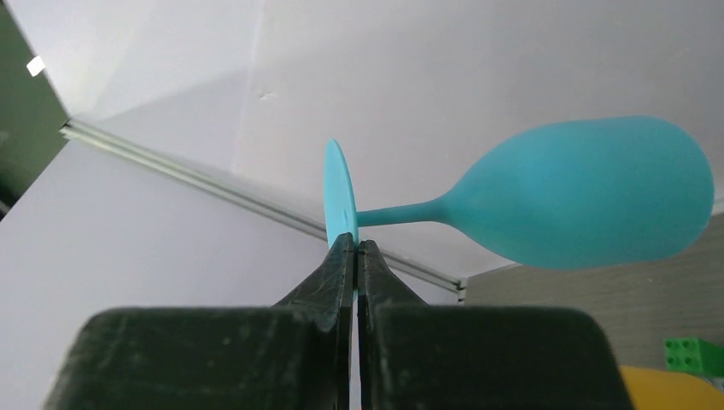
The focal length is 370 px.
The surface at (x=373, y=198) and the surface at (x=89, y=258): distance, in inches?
21.6 inches

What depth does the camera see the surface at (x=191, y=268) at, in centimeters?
74.9 centimeters

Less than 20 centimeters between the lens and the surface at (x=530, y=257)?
yes

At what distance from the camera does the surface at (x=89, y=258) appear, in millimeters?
688 millimeters

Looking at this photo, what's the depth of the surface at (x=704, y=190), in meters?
0.135 meters

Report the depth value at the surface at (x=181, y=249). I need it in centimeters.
75.4 centimeters

